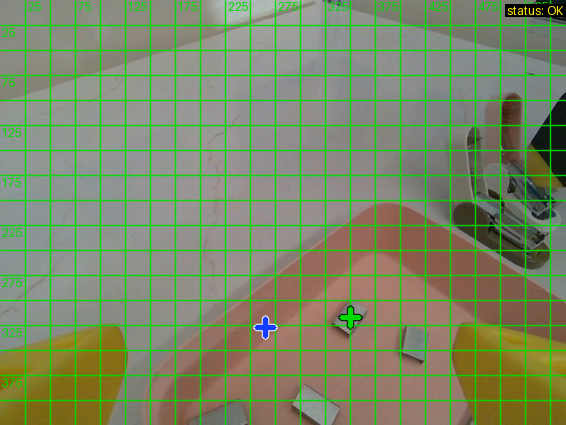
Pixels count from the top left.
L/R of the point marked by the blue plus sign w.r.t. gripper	Left.
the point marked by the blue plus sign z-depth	0.192 m.
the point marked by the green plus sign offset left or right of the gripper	0.037 m to the right.
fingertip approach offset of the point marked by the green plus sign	0.088 m.
